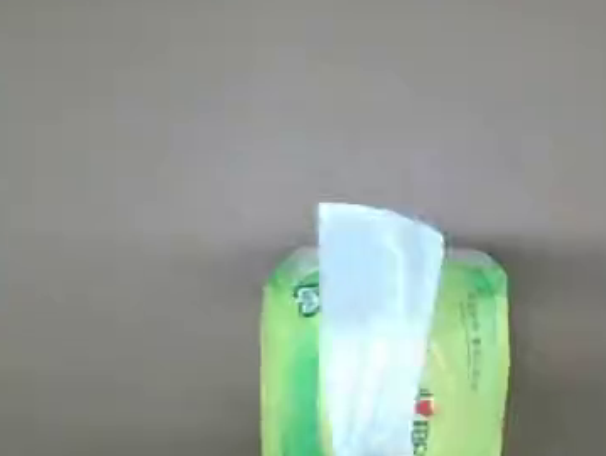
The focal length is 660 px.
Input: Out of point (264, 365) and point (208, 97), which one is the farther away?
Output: point (208, 97)
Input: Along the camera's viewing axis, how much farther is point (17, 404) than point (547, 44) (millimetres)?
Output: 48
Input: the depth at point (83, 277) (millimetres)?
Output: 351
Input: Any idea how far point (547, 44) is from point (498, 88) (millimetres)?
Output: 31
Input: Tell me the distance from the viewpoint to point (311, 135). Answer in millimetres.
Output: 331
